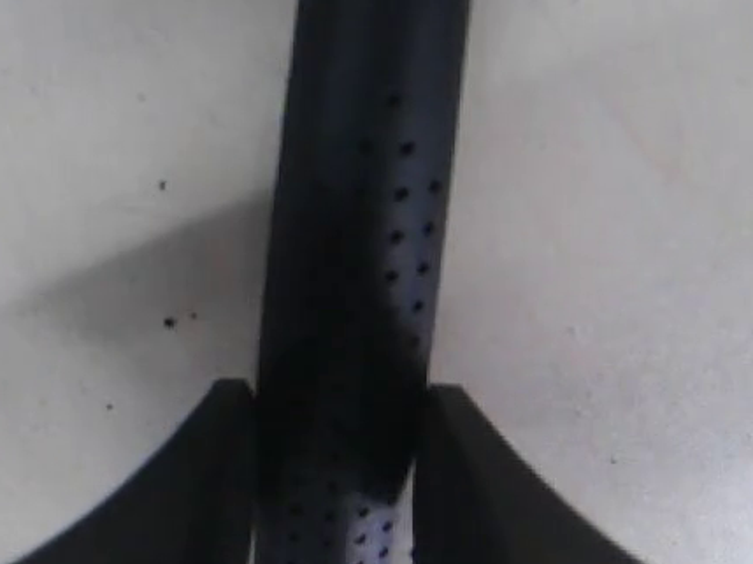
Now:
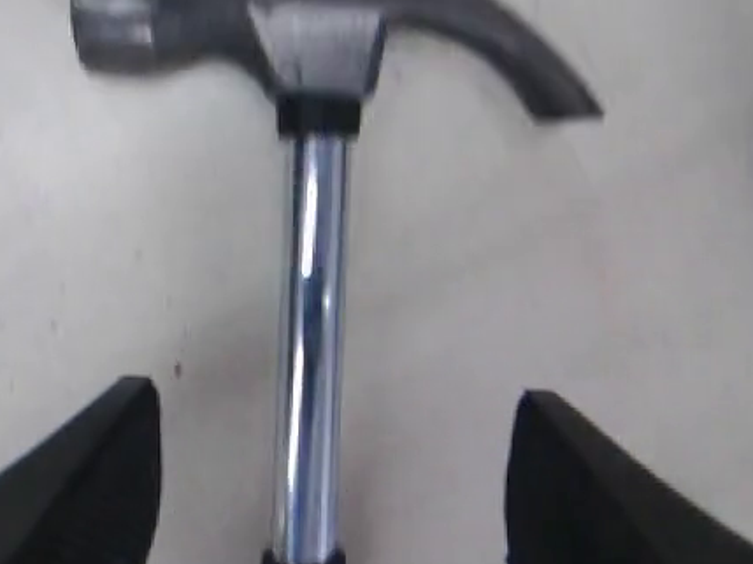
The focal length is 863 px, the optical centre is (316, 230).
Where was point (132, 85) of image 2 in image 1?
out of view
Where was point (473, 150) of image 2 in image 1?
out of view
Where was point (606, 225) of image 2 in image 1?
out of view
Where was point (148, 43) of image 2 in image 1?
out of view
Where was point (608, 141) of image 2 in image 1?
out of view
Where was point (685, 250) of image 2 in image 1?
out of view
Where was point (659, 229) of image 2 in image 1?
out of view
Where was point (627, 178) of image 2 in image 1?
out of view
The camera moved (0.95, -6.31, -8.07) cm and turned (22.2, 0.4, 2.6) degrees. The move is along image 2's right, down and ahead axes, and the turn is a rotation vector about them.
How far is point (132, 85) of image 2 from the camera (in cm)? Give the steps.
In image 1: out of view, so can't triangulate
Depth ≈ 17.5 cm
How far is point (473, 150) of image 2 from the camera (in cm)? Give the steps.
In image 1: out of view, so can't triangulate
Depth ≈ 18.1 cm
